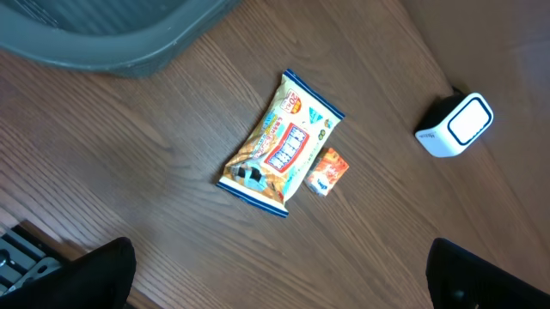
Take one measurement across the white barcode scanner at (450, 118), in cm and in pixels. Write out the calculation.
True size ≈ 10.4 cm
Edge pixels: (436, 104), (472, 141)
Size in the image = √((472 − 436)² + (141 − 104)²) = 52 px
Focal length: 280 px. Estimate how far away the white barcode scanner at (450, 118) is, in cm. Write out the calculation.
Distance = focal length × true size ÷ size in the image = 280 × 10.4 ÷ 52 = 56.0 cm
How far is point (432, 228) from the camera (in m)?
0.635
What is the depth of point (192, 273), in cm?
44.1
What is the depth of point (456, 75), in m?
0.617
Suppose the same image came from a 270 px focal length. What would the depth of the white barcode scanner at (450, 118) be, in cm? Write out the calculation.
Distance = focal length × true size ÷ size in the image = 270 × 10.4 ÷ 52 = 54.0 cm
